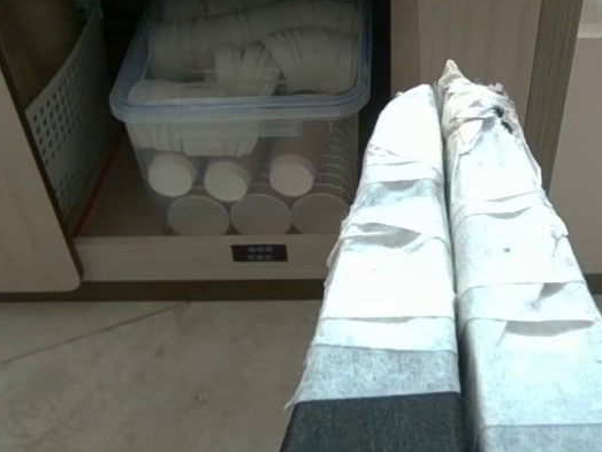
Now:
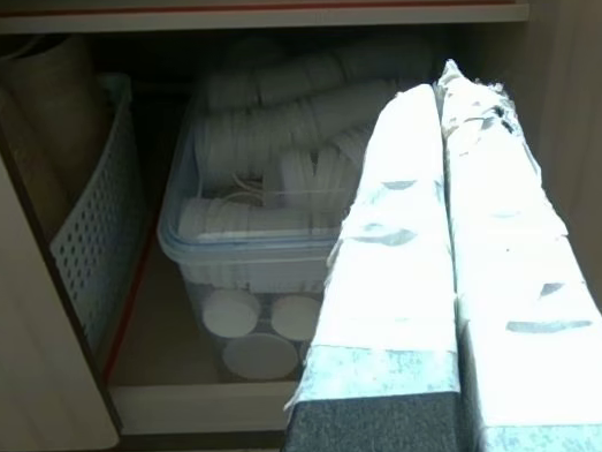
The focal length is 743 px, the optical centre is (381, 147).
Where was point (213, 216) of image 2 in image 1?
[155, 88]
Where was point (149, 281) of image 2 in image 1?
[114, 171]
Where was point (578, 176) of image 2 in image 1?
[406, 23]
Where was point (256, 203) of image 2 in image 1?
[196, 85]
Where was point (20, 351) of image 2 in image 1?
out of view
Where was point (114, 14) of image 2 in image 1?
out of view
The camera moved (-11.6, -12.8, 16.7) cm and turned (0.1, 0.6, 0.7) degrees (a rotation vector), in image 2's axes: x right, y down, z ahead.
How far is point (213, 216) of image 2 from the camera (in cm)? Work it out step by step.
In image 1: (155, 88)
Lens distortion: small
Corrected for the turn = (155, 88) rotated by (-0.1, -0.6, -0.7) degrees = (146, 92)
Shift in y = 92 − 216 = -124 px
Pixels from centre = 92 − 147 = -55 px
Depth = (focal length × move down − pixels from centre × move ahead) ÷ shift = (743 × (-12.8) − (-55) × 16.7) ÷ (-124) = (-9510.4 − (-918.5)) ÷ (-124) = -8591.9 ÷ (-124) = 69.3 cm
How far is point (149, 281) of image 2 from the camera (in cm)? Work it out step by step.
In image 1: (114, 171)
Lens distortion: small
Corrected for the turn = (114, 171) rotated by (-0.1, -0.6, -0.7) degrees = (105, 176)
Shift in y = 176 − 281 = -105 px
Pixels from centre = 176 − 147 = 29 px
Depth = (focal length × move down − pixels from centre × move ahead) ÷ shift = (743 × (-12.8) − 29 × 16.7) ÷ (-105) = (-9510.4 − 484.3) ÷ (-105) = -9994.7 ÷ (-105) = 95.2 cm
